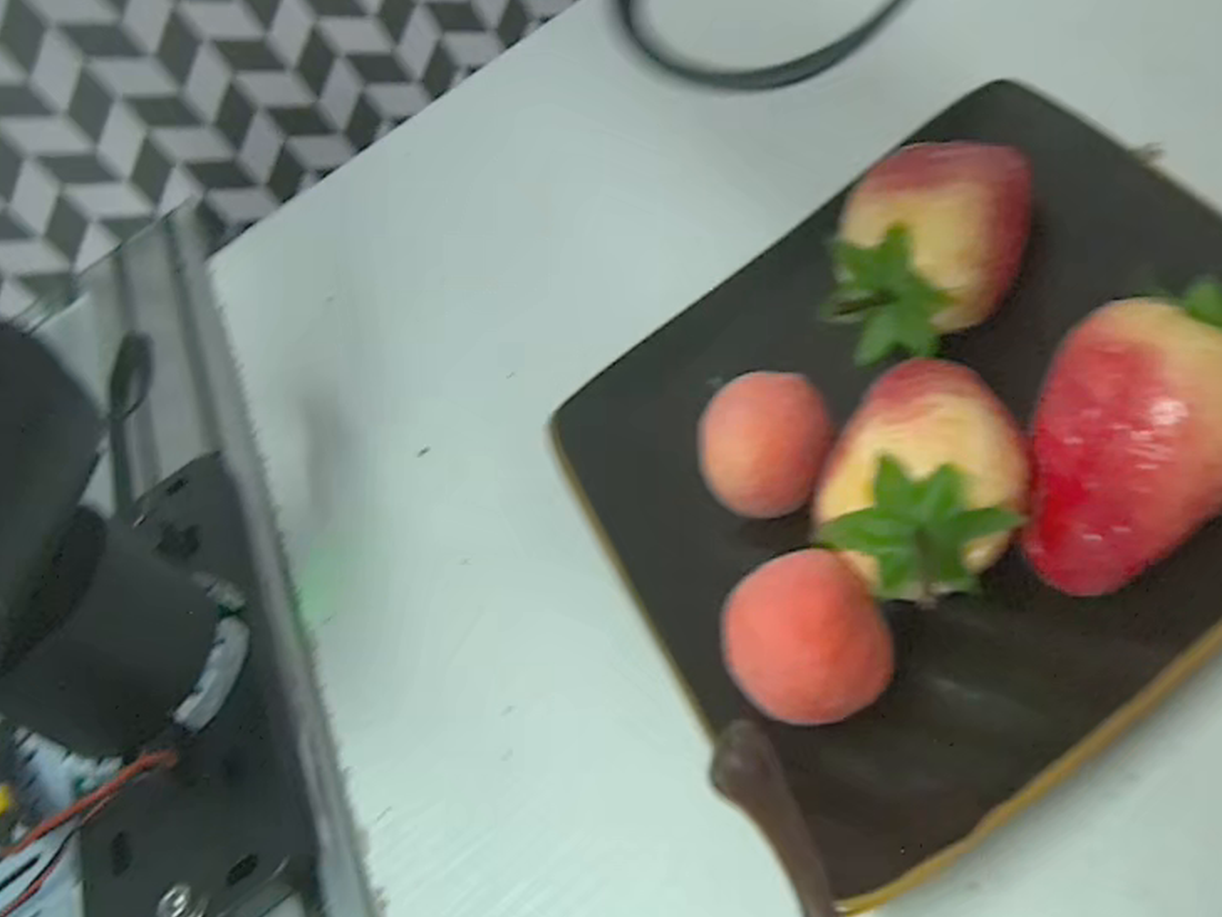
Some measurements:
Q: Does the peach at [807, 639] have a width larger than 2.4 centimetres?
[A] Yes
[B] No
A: A
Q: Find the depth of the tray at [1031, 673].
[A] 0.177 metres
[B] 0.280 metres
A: B
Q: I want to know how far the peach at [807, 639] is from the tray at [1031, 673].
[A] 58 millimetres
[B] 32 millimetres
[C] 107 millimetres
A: A
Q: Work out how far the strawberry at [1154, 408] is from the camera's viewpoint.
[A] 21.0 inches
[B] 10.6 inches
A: B
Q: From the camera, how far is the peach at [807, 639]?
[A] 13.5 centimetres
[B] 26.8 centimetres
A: B
